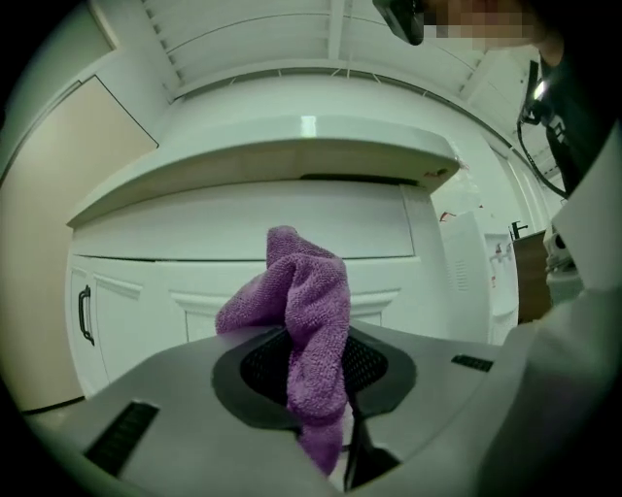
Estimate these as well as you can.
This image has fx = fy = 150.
Q: Check whether the distance from the camera to the cloth at (309, 301) is below 20 centimetres.
A: yes
Q: Quick one: depth of the spot at (343, 321) in cm?
A: 7.1 centimetres or so.
Q: Can you tell how far the spot at (237, 235) is from the camera in cm?
A: About 13.9 centimetres from the camera.
Q: The spot at (387, 315) vs the spot at (290, 198): is the first one farther from the camera?
A: no
